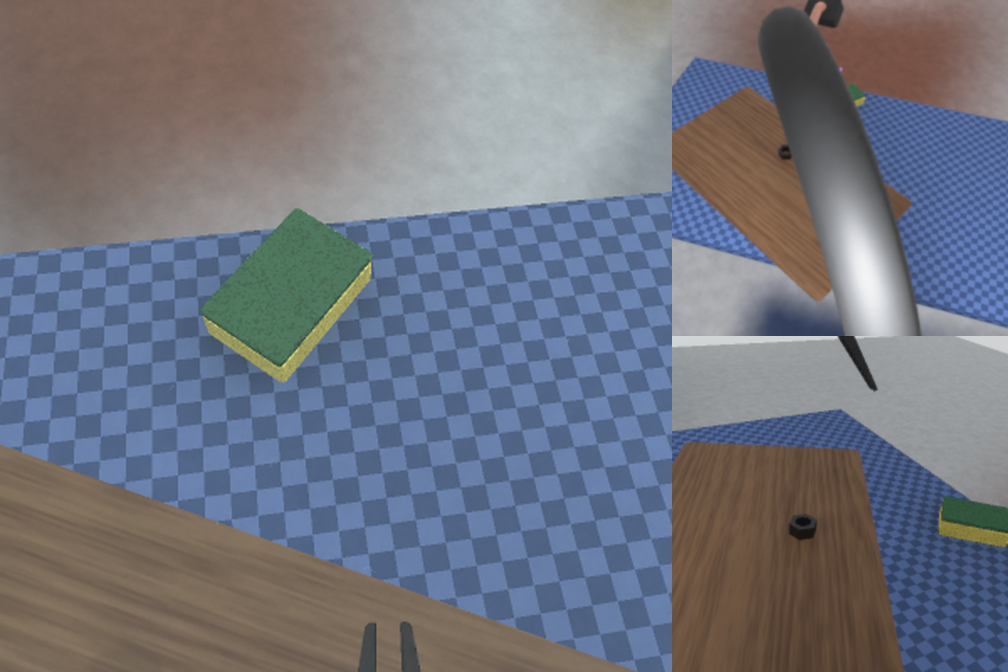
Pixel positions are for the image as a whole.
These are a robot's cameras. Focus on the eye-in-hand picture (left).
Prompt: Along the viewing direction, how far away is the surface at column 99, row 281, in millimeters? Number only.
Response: 450

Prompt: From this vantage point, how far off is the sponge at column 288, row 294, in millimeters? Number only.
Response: 411

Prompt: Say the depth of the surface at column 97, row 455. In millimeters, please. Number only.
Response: 401

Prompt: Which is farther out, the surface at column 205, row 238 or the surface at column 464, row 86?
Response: surface at column 464, row 86

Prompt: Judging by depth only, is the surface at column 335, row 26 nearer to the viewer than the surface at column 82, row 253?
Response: Nope.

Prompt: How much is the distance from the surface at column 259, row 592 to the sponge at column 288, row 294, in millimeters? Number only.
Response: 160

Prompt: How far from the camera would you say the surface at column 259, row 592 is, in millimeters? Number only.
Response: 367

